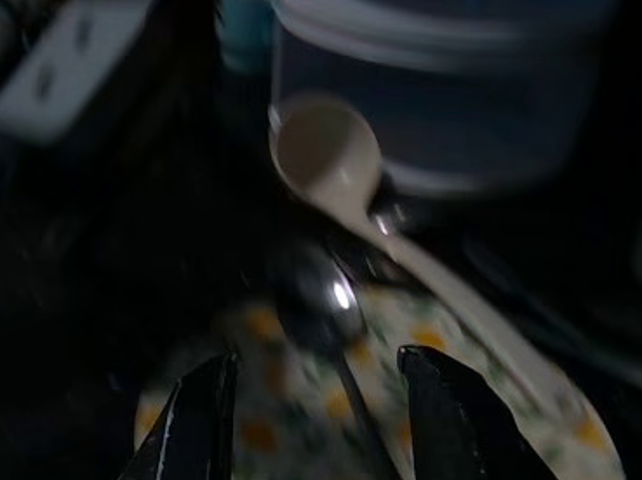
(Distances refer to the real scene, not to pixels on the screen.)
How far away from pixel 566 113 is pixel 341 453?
31.9cm

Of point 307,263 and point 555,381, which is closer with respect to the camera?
point 555,381

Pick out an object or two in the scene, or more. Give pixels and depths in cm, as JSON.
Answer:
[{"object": "white ladle", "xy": [329, 162], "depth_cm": 46.9}, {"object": "metal spoon", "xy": [321, 305], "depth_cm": 37.8}]

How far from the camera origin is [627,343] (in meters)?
0.359

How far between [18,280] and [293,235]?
16.6 centimetres

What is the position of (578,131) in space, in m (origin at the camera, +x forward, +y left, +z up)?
(0.515, -0.182, 0.077)

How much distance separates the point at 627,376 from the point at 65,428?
0.860ft

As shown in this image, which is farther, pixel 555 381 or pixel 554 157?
pixel 554 157

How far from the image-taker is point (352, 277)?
0.402m

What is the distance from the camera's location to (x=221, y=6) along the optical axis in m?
0.687

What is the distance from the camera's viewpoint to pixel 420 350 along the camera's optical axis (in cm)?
11.1

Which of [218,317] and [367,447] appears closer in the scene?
[367,447]

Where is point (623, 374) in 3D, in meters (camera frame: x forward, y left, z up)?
(0.344, -0.144, -0.065)

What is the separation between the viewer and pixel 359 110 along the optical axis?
471 mm

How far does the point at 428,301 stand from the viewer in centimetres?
38.6

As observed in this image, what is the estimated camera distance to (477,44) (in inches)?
17.71

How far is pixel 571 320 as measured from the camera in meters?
0.364

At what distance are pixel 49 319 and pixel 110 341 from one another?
3.9 cm
